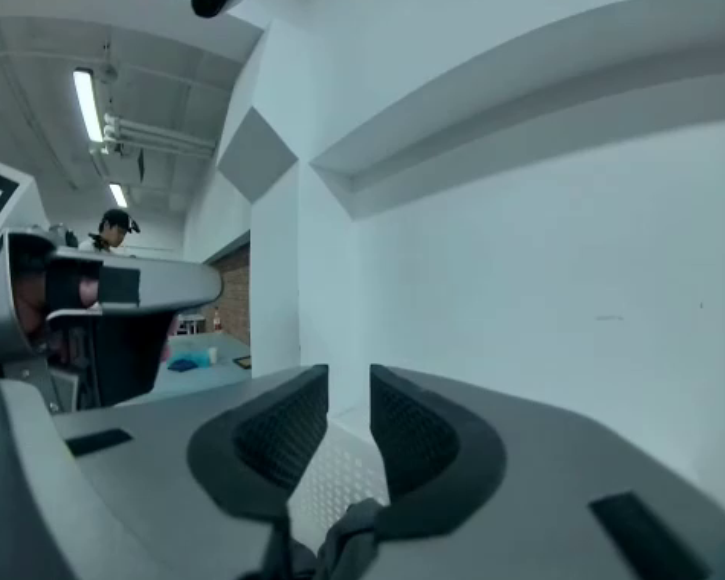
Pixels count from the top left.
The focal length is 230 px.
Query: Guess how far the spot at <186, 196> is from the lens. In centimeters, please. A rough figure will do. Don't use digits.
Result: Three hundred forty-three centimetres
Query: In this picture, how far from the camera is the spot at <196, 238> in centimeters? A rough figure will do. Don't use digits.
Result: Two hundred forty-five centimetres
Query: distance from camera to the spot at <440, 351> in centimeters? A rough figure will do. Don't use digits.
Result: Fifty centimetres
